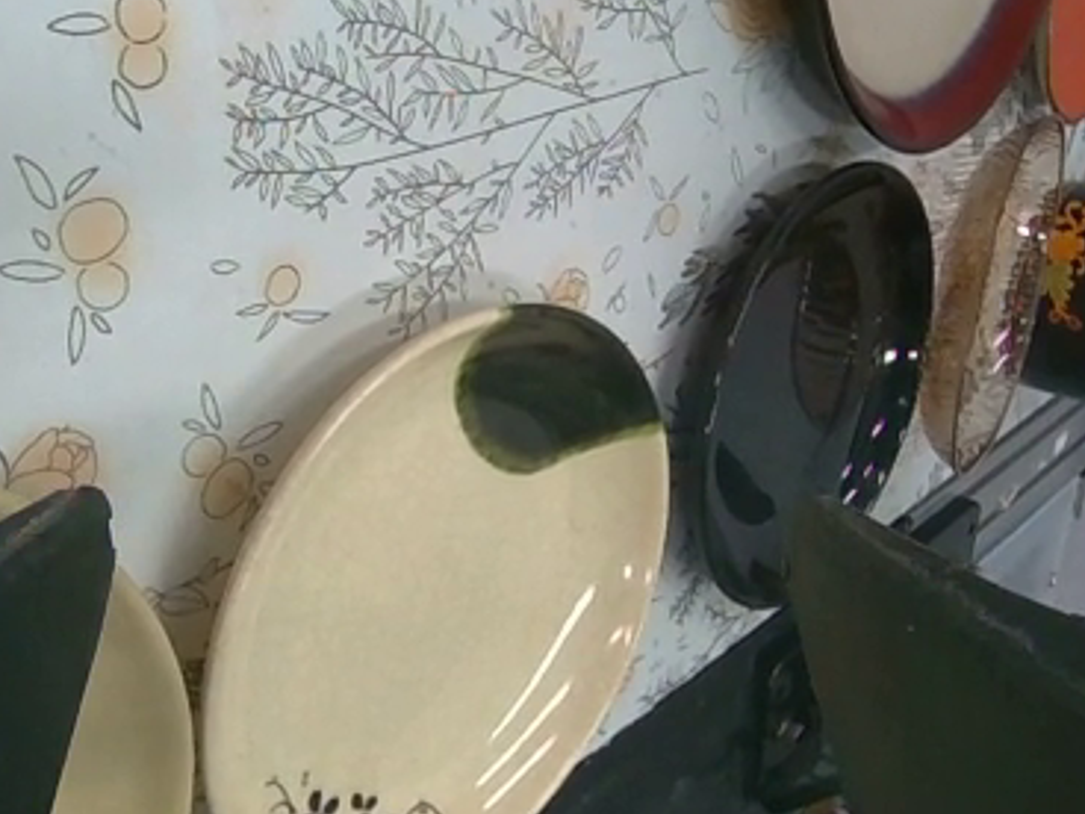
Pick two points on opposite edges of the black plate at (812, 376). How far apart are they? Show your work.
Real span ≈ 14.3 cm
Edge pixels: (729, 597), (873, 164)
Apparent span = √((873 − 729)² + (597 − 164)²) = 456 px
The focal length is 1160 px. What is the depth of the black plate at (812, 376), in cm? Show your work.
Depth = focal length × real span / apparent span = 1160 × 14.3 / 456 = 36.4 cm
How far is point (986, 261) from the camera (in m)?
0.438
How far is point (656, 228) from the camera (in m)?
0.315
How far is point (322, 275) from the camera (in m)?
0.235
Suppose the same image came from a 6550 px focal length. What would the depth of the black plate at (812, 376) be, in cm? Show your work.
Depth = focal length × real span / apparent span = 6550 × 14.3 / 456 = 205.4 cm
